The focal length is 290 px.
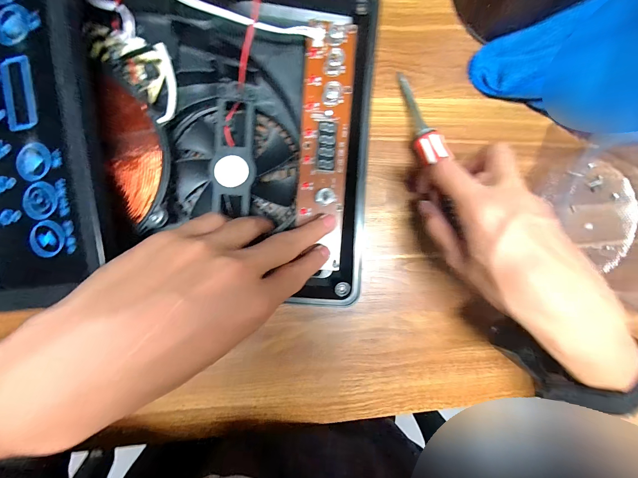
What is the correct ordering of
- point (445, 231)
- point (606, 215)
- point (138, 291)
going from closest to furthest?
point (138, 291)
point (445, 231)
point (606, 215)

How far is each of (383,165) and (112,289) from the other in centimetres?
25.8

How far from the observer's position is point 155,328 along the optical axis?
0.130m

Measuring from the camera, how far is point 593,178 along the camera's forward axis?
33.3 centimetres

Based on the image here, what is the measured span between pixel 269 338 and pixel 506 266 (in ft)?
0.726

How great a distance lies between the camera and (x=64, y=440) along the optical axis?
12.2 cm

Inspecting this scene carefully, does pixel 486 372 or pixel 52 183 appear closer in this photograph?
pixel 52 183

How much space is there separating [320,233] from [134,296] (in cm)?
12.7

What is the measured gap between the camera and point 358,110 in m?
0.245

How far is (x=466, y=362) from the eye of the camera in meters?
0.322

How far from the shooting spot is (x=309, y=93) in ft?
0.790

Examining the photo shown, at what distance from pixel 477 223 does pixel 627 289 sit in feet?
0.916

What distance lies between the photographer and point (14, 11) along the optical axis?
17.9cm

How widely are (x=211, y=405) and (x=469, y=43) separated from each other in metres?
0.470

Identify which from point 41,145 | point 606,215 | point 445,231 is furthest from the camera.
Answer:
point 606,215

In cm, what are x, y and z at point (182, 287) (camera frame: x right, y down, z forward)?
(-6.6, 2.4, 13.7)

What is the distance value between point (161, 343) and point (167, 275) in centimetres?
3.1

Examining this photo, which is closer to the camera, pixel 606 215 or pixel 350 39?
pixel 350 39

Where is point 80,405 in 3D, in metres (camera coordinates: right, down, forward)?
(-0.100, 0.070, 0.120)

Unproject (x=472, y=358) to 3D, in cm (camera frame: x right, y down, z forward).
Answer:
(17.3, 13.5, 32.2)

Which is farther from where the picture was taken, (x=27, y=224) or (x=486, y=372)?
(x=486, y=372)

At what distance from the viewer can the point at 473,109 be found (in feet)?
1.027

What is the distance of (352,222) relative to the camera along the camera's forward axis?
0.249 m
